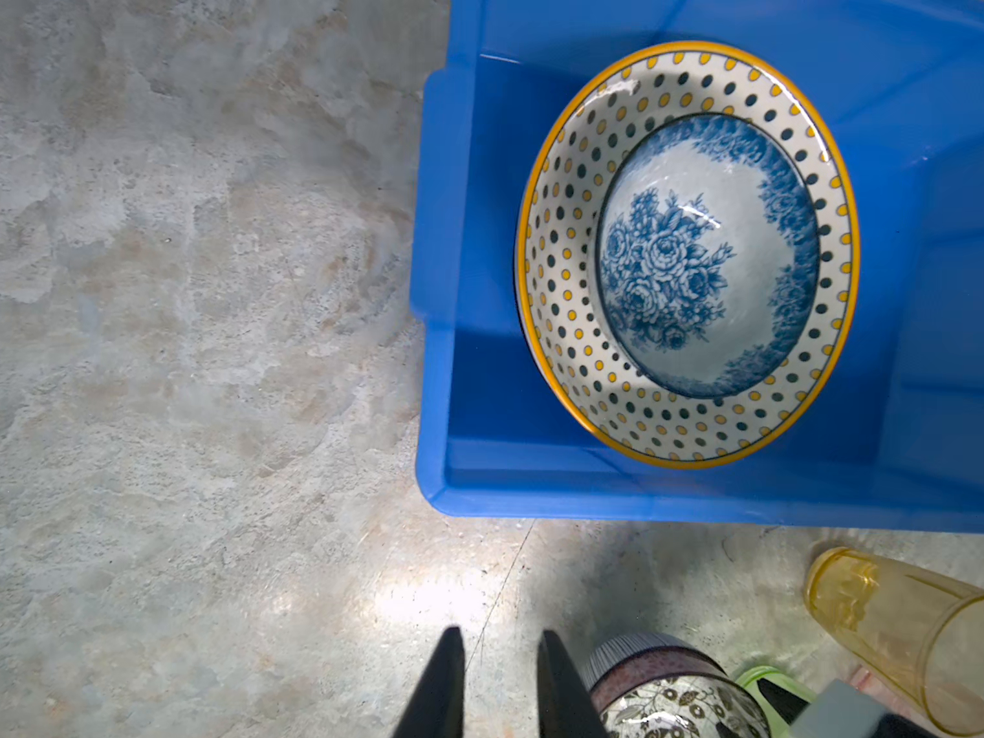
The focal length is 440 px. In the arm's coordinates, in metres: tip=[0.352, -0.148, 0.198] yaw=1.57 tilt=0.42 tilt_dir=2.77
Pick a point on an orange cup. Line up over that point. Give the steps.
Orange cup: pixel (922, 645)
Where the gripper would land: (459, 510)
Offset right in the picture: about 0.271 m
Offset up in the picture: about -0.096 m
Picture right, in the arm's axes = (cos(yaw), sin(yaw)) = (cos(1.57), sin(1.57)) = (0.001, 1.000)
Picture up, in the arm's axes = (-sin(yaw), cos(yaw)) = (-1.000, 0.001)
Move = offset right * picture right + offset up * picture up = 0.271 * (0.001, 1.000) + (-0.096) * (-1.000, 0.001) = (0.096, 0.271) m
New position = tip + move = (0.352, -0.148) + (0.096, 0.271) = (0.448, 0.123) m
Length of the move = sqrt(0.096^2 + 0.271^2) = 0.288 m
Lined up already (within 0.02 m)? 0.288 >= 0.02, so no
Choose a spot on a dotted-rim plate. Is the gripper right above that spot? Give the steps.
Dotted-rim plate: pixel (564, 322)
Where the gripper would land: (459, 510)
Offset right in the picture: about 0.063 m
Offset up in the picture: about 0.079 m
Picture right, in the arm's axes = (cos(yaw), sin(yaw)) = (cos(1.57), sin(1.57)) = (0.001, 1.000)
Picture up, in the arm's axes = (-sin(yaw), cos(yaw)) = (-1.000, 0.001)
Move = offset right * picture right + offset up * picture up = 0.063 * (0.001, 1.000) + 0.079 * (-1.000, 0.001) = (-0.079, 0.063) m
New position = tip + move = (0.352, -0.148) + (-0.079, 0.063) = (0.273, -0.085) m
Length of the move = sqrt((-0.079)^2 + 0.063^2) = 0.101 m
Lined up (within 0.02 m)? 0.101 >= 0.02, so no
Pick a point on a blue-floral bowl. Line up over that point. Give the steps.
Blue-floral bowl: pixel (706, 256)
Where the gripper would land: (459, 510)
Offset right in the picture: about 0.141 m
Offset up in the picture: about 0.113 m
Picture right, in the arm's axes = (cos(yaw), sin(yaw)) = (cos(1.57), sin(1.57)) = (0.001, 1.000)
Picture up, in the arm's axes = (-sin(yaw), cos(yaw)) = (-1.000, 0.001)
Move = offset right * picture right + offset up * picture up = 0.141 * (0.001, 1.000) + 0.113 * (-1.000, 0.001) = (-0.113, 0.141) m
New position = tip + move = (0.352, -0.148) + (-0.113, 0.141) = (0.239, -0.007) m
Length of the move = sqrt((-0.113)^2 + 0.141^2) = 0.181 m
Lined up already (within 0.02 m)? 0.181 >= 0.02, so no
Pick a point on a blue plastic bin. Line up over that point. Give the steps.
Blue plastic bin: pixel (962, 269)
Where the gripper would land: (459, 510)
Offset right in the picture: about 0.342 m
Offset up in the picture: about 0.116 m
Picture right, in the arm's axes = (cos(yaw), sin(yaw)) = (cos(1.57), sin(1.57)) = (0.001, 1.000)
Picture up, in the arm's axes = (-sin(yaw), cos(yaw)) = (-1.000, 0.001)
Move = offset right * picture right + offset up * picture up = 0.342 * (0.001, 1.000) + 0.116 * (-1.000, 0.001) = (-0.116, 0.342) m
New position = tip + move = (0.352, -0.148) + (-0.116, 0.342) = (0.236, 0.194) m
Length of the move = sqrt((-0.116)^2 + 0.342^2) = 0.361 m
Lined up already (within 0.02 m)? 0.361 >= 0.02, so no
